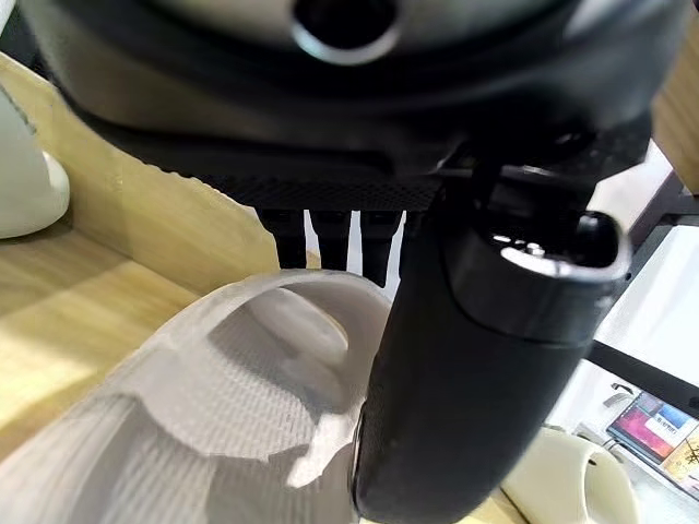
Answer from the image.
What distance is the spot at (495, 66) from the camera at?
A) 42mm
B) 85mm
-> A
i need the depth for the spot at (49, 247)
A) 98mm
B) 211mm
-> B
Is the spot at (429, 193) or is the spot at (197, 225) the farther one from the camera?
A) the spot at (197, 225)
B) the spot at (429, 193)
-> A
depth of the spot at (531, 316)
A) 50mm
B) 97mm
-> A
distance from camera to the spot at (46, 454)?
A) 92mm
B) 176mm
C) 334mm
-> A
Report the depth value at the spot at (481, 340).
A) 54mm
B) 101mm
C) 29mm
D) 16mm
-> A
